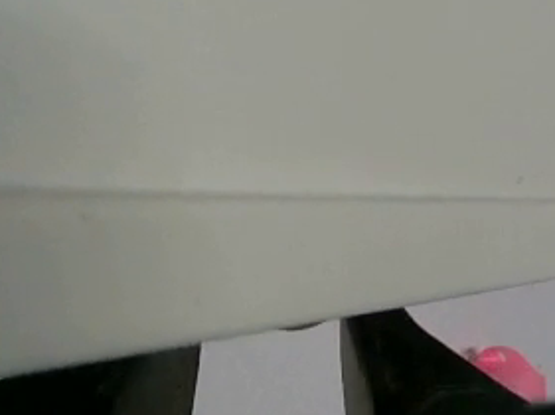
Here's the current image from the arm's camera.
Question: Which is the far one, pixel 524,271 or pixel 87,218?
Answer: Probably pixel 524,271.

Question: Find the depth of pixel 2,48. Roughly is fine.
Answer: The camera is 61 millimeters from pixel 2,48.

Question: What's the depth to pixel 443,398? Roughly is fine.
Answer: 83 millimeters.

